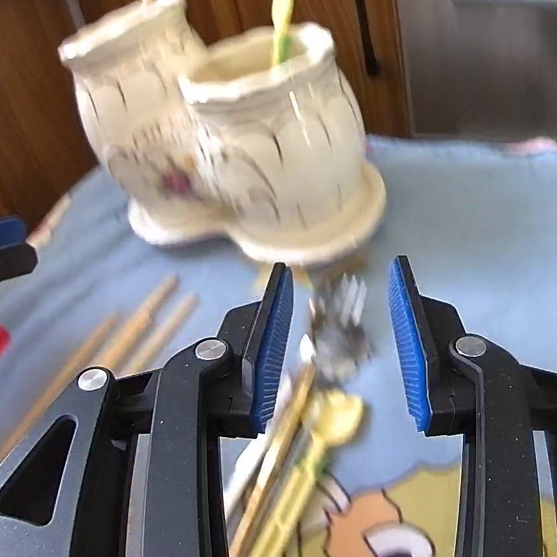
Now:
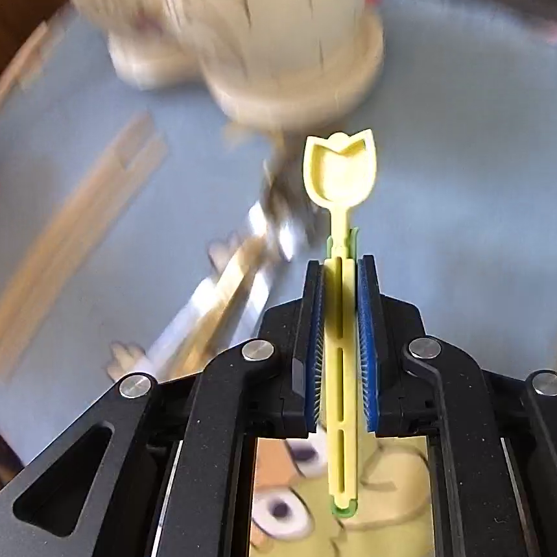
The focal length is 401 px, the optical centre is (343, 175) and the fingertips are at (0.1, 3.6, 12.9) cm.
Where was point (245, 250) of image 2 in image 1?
[296, 380]
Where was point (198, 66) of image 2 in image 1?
[226, 221]
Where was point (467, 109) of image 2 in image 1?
[468, 225]
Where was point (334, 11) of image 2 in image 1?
[347, 150]
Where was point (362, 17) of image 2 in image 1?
[363, 164]
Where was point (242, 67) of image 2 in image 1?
[274, 209]
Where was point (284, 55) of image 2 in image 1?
[310, 194]
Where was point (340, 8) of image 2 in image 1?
[352, 148]
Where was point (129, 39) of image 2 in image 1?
[155, 202]
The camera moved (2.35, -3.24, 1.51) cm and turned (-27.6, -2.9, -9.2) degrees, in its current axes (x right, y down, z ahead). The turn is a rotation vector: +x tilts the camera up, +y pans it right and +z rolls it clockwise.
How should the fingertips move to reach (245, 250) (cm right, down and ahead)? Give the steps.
Same point in image 1: (296, 380)
Lens distortion: too large to triangulate
Depth ~ 18.0 cm
Right of the camera ~ -4.5 cm
Down from the camera ~ 3.5 cm
From the fingertips = (right, down, depth) - fingertips = (-4.5, 3.5, 18.0) - (0.1, 3.6, 12.9) = (-4.6, -0.1, 5.1) cm
Would the fingertips close on that exact spot? no
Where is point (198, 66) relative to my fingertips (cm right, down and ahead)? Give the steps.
Same point in image 1: (226, 221)
Lens distortion: too large to triangulate
Depth ~ 21.1 cm
Right of the camera ~ -8.2 cm
Down from the camera ~ -6.2 cm
From the fingertips = (right, down, depth) - fingertips = (-8.2, -6.2, 21.1) - (0.1, 3.6, 12.9) = (-8.3, -9.8, 8.2) cm
Would the fingertips close on that exact spot? no
